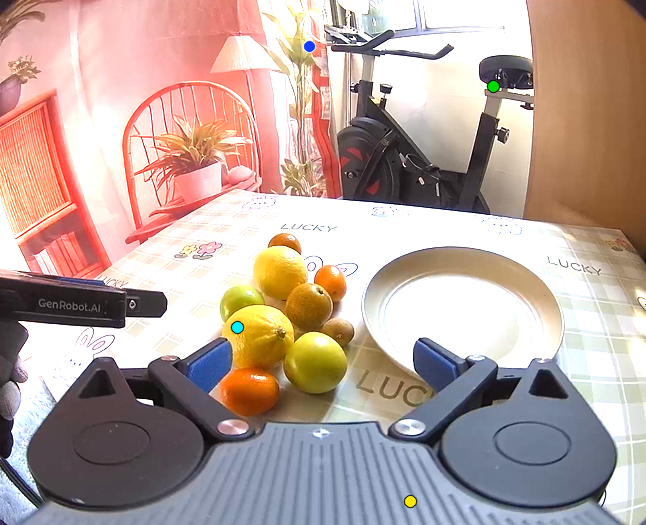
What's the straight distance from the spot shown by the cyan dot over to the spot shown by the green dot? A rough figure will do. 97 cm
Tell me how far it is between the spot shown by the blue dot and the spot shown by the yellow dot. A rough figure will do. 125 cm
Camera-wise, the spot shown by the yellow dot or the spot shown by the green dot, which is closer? the spot shown by the yellow dot
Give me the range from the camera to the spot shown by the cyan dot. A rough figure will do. 22 cm
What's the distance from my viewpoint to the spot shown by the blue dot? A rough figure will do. 93 cm
